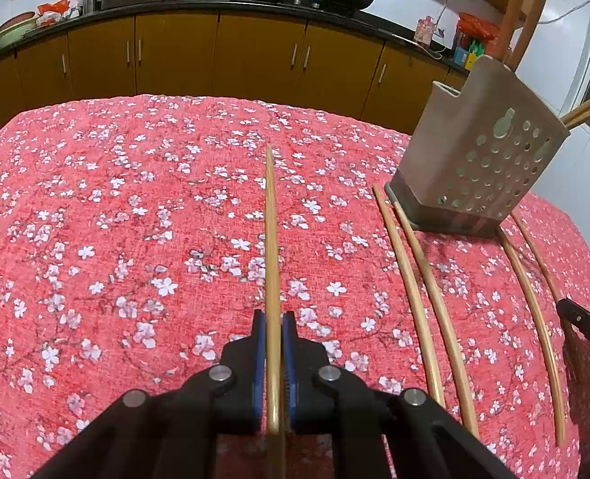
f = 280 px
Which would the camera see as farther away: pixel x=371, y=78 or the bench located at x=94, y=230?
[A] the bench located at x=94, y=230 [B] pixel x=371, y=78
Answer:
B
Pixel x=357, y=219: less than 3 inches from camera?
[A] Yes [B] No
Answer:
B
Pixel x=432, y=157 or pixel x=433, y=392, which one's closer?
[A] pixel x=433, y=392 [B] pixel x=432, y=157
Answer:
A
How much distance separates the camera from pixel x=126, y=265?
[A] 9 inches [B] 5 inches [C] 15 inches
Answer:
B
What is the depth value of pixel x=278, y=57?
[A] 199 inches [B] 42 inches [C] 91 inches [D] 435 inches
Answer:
B
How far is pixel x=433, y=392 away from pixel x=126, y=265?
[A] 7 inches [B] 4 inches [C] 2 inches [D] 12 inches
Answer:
A
